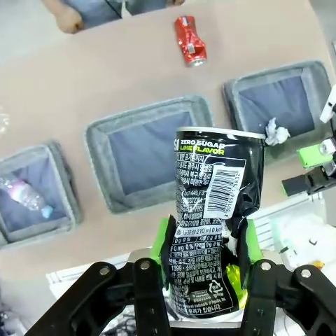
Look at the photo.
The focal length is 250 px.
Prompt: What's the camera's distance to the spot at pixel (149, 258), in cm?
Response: 11.5

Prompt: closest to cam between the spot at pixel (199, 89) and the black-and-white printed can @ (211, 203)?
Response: black-and-white printed can @ (211, 203)

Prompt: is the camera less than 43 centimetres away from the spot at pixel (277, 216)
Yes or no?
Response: No

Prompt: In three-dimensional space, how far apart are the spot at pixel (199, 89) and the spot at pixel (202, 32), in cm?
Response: 15.8

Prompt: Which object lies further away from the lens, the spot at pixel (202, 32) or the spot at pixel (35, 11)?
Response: spot at pixel (35, 11)

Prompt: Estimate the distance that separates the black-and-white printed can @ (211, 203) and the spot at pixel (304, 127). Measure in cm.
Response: 63.8

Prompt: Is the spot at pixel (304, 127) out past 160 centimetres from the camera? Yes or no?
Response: No

